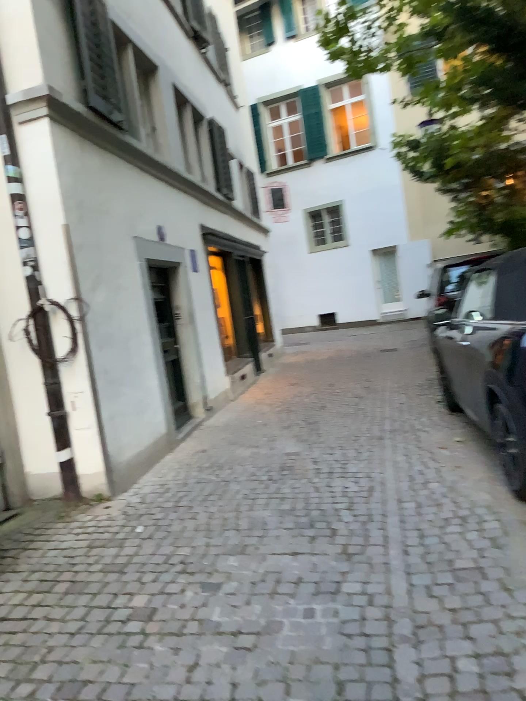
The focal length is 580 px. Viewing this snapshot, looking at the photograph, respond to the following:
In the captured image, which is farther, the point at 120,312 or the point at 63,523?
the point at 120,312

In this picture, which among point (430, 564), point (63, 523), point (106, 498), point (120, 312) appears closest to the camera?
point (430, 564)

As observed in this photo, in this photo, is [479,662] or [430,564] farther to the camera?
[430,564]

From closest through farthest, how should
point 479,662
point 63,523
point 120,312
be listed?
point 479,662, point 63,523, point 120,312

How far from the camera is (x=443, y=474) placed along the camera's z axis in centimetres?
393

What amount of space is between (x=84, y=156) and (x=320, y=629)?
3746 millimetres

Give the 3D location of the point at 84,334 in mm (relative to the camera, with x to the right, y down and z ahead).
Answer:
(-1282, -63, 4238)

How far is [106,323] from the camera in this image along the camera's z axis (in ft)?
15.0

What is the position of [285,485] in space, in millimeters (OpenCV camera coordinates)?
(166, 1015, 4180)

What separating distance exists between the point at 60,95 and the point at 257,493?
318cm

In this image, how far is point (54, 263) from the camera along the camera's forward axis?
13.8 feet

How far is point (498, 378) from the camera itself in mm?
3248

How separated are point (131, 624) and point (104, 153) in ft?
12.2

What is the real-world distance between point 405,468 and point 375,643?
2.09 meters

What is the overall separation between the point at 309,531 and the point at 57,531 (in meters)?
1.65

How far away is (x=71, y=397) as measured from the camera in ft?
14.0

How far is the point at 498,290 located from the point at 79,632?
3.02m

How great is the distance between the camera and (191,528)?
3.55 meters

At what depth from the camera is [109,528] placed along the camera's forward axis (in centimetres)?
369

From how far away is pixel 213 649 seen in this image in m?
2.29

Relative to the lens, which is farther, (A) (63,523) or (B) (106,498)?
(B) (106,498)

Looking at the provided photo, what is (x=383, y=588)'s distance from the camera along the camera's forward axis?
2.58m

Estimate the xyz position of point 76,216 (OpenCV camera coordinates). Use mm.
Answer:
(-1367, -935, 4320)
